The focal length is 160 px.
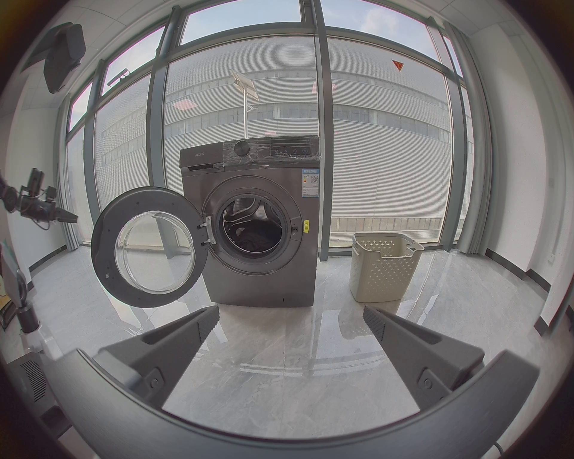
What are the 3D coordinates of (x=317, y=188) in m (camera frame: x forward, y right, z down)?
(0.589, 0.114, -0.159)

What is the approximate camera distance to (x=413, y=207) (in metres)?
1.232

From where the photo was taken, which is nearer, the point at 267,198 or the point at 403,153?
the point at 267,198

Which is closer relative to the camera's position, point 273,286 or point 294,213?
point 294,213

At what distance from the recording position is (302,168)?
0.561 meters

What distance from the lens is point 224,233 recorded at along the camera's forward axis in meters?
0.703

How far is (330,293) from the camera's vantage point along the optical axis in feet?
2.962

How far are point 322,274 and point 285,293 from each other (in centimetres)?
43.0

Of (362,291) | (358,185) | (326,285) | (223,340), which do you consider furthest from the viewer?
(358,185)

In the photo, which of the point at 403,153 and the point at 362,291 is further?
the point at 403,153

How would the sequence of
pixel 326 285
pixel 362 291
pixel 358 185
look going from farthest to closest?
pixel 358 185 > pixel 326 285 > pixel 362 291

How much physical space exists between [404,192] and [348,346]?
4.324 ft

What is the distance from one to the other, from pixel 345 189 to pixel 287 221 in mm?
764

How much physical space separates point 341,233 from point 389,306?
71.7cm

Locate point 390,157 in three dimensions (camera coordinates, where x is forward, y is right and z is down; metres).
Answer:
(1.075, 0.855, -0.597)

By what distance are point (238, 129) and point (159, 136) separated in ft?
2.558

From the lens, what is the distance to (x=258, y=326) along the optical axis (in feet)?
2.262

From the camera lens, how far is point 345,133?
1018 millimetres

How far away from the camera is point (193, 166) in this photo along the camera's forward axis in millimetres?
557

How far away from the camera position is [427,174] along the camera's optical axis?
3.635ft

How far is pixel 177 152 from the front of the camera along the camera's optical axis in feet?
3.717

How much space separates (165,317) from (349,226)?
148.8cm

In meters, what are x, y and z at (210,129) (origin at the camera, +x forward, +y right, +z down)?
(1.071, -0.639, -0.826)
